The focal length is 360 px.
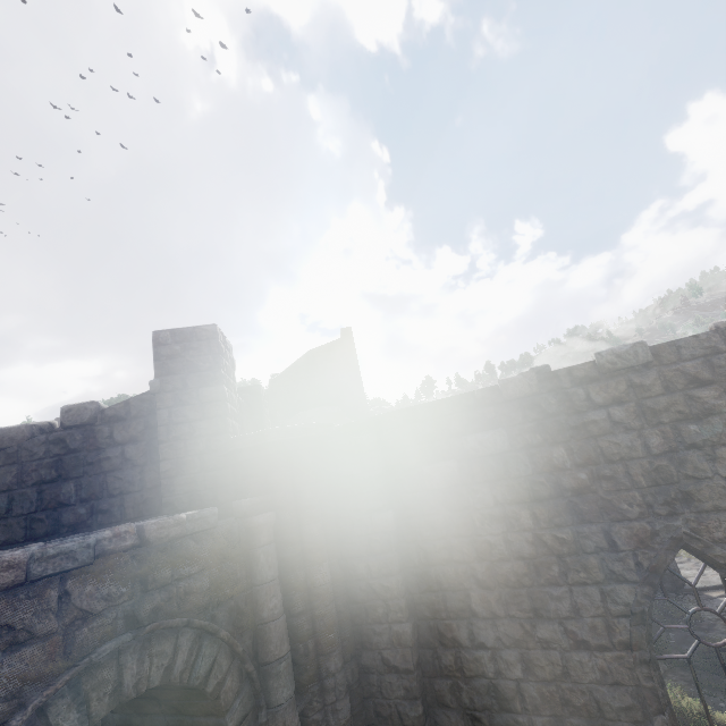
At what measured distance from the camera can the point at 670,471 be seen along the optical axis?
523cm

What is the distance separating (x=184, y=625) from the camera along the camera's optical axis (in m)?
4.27

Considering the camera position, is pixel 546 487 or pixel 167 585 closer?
pixel 167 585

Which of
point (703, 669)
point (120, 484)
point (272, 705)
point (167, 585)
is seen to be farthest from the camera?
point (703, 669)

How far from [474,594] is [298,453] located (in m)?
3.81

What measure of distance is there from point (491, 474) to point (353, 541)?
2844 mm

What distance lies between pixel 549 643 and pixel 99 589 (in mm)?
6054

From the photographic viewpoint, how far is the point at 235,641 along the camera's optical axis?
4.81 metres

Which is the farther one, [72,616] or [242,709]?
[242,709]

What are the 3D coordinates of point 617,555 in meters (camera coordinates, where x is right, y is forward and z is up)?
(3.70, 5.27, -2.79)

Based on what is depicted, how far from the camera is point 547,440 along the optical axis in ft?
19.5

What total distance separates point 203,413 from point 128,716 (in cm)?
446

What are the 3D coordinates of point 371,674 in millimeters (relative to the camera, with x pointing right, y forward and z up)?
(146, 6219, -5335)

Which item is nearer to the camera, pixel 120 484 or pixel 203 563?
pixel 203 563

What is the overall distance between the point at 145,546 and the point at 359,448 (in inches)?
151

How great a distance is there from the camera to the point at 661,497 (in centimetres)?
524

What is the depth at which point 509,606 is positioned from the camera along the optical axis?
576 centimetres

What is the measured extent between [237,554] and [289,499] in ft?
4.14

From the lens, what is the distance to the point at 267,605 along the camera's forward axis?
5.38 m

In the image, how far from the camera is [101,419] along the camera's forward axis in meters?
7.25

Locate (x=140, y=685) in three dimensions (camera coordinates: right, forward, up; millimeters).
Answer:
(-2284, 3719, -3306)

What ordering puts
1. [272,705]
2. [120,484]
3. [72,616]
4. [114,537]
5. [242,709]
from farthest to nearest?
[120,484], [272,705], [242,709], [114,537], [72,616]

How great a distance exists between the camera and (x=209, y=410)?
7.25 m
